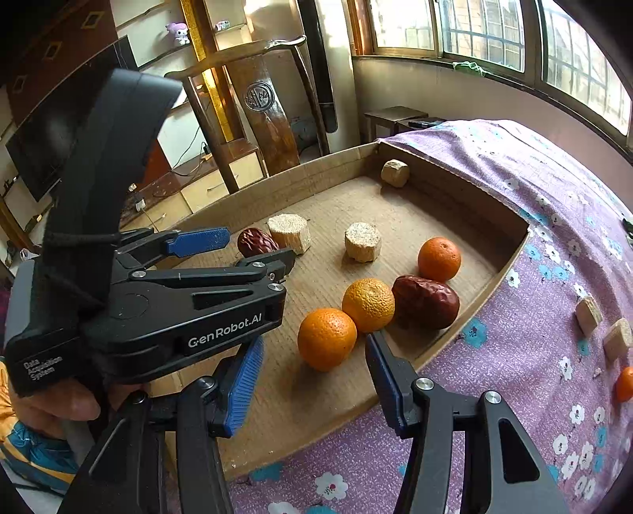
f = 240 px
Pixel <161, 255>: more than 10 inches from the lens or not? (yes/no)
No.

Tell which is farther away: pixel <283, 378> or pixel <213, 409>.
Pixel <283, 378>.

Which one is less deep in the scene, pixel <159, 115> or pixel <419, 358>?
Pixel <159, 115>.

If you measured straight from pixel <210, 108> to pixel <196, 342> with a ruler, what would you get (inches)?
~79 inches.

